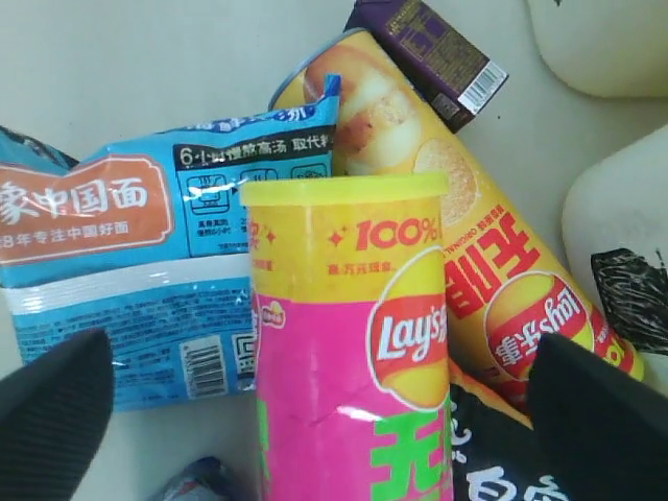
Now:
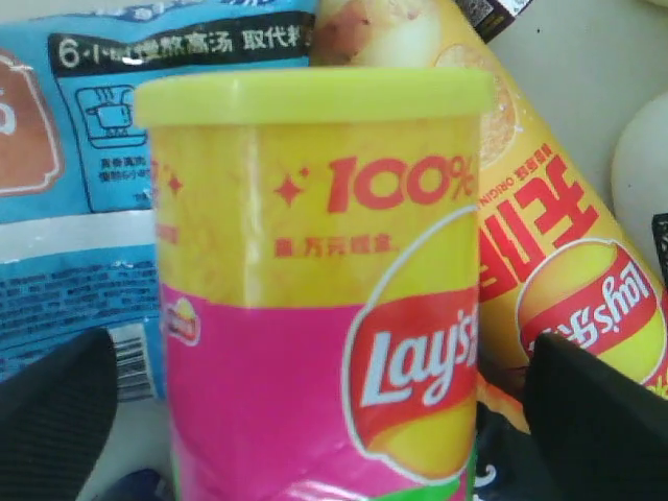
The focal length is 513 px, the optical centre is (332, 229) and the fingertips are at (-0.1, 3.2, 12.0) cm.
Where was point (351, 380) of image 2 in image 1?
[371, 344]
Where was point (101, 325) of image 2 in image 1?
[192, 336]
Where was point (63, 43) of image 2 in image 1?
[182, 150]
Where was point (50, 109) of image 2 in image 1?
[170, 190]
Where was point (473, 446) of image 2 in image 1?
[447, 395]
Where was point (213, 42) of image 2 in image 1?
[274, 146]
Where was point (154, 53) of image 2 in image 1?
[238, 155]
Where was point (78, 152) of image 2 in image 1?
[184, 217]
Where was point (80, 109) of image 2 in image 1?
[188, 190]
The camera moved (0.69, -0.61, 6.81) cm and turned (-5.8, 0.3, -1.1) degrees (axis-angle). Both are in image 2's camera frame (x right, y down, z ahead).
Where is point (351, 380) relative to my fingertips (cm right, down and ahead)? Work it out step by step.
Same point in image 1: (371, 344)
Lens distortion: small
Without the rotation = (371, 344) rotated by (5.8, -0.3, 1.1) degrees = (366, 291)
Parallax in y = 291 - 380 = -89 px
Pixels from centre = 291 - 229 = 62 px
Depth = (focal length * move down - pixels from centre * move ahead) / parallax = (513 * (-0.61) - 62 * 6.81) / (-89) = (-312.93 - 422.22) / (-89) = -735.15 / (-89) = 8.3 cm
Right of the camera = (x - centre x) * depth / focal length = (351 - 332) * 8.3 / 513 = 0.3 cm
Down from the camera = (y - centre y) * depth / focal length = (380 - 229) * 8.3 / 513 = 2.4 cm
From the fingertips = (right, down, depth) - fingertips = (0.3, 2.4, 8.3) - (-0.1, 3.2, 12.0) = (0.4, -0.8, -3.7) cm
If I closed now, would that point be between the fingertips? no
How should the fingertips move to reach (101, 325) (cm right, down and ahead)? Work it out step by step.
Same point in image 1: (192, 336)
Lens distortion: small
Without the rotation = (192, 336) rotated by (5.8, -0.3, 1.1) degrees = (190, 280)
Parallax in x = 190 - 101 = 89 px
Pixels from centre = 190 - 332 = -142 px
Depth = (focal length * move right - pixels from centre * move ahead) / parallax = (513 * 0.69 - (-142) * 6.81) / 89 = (353.97 - (-967.02)) / 89 = 1320.99 / 89 = 14.8 cm
Right of the camera = (x - centre x) * depth / focal length = (101 - 332) * 14.8 / 513 = -6.7 cm
Down from the camera = (y - centre y) * depth / focal length = (325 - 229) * 14.8 / 513 = 2.8 cm
From the fingertips = (right, down, depth) - fingertips = (-6.7, 2.8, 14.8) - (-0.1, 3.2, 12.0) = (-6.6, -0.4, 2.8) cm
If I closed now, would that point be between the fingertips? no
